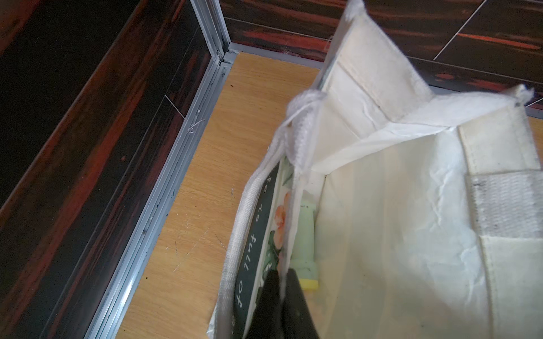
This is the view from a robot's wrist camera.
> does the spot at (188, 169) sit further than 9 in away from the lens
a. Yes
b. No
a
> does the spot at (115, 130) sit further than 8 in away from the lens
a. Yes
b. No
a
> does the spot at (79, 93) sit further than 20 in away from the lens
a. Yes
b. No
b
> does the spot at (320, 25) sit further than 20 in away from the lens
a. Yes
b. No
b
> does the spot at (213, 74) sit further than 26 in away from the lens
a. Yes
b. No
b
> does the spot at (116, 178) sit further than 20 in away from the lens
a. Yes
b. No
b
